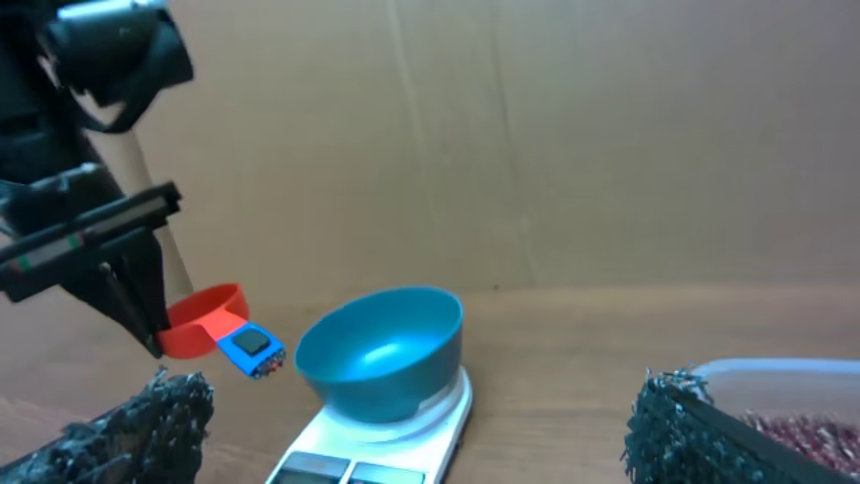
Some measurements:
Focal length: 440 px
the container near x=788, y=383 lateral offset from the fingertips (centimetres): right 25
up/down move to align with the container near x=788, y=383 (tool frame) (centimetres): down 14
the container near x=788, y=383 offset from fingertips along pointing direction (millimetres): 162
